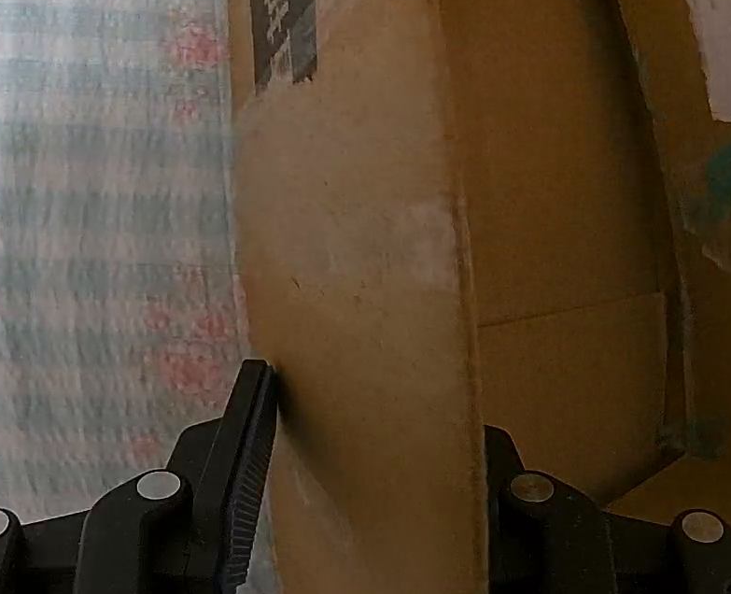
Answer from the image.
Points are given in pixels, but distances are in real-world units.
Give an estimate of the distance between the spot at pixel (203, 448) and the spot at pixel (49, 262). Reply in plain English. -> In the real scene, the spot at pixel (203, 448) and the spot at pixel (49, 262) are separated by 65 millimetres, point to point.
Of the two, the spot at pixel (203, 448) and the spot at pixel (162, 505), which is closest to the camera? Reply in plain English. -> Between the spot at pixel (203, 448) and the spot at pixel (162, 505), the one more in the foreground is the spot at pixel (162, 505).
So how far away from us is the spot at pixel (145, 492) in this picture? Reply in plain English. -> The camera sees the spot at pixel (145, 492) at a depth of 79 millimetres.
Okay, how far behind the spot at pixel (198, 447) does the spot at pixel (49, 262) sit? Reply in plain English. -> The spot at pixel (49, 262) is farther from the camera than the spot at pixel (198, 447) by 27 millimetres.
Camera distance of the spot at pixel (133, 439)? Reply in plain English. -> Looking through the camera, the spot at pixel (133, 439) is about 134 millimetres away.
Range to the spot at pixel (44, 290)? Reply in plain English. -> The estimated depth of the spot at pixel (44, 290) from the camera is 124 millimetres.
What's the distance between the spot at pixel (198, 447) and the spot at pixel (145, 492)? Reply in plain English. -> distance from the spot at pixel (198, 447) to the spot at pixel (145, 492) is roughly 19 millimetres
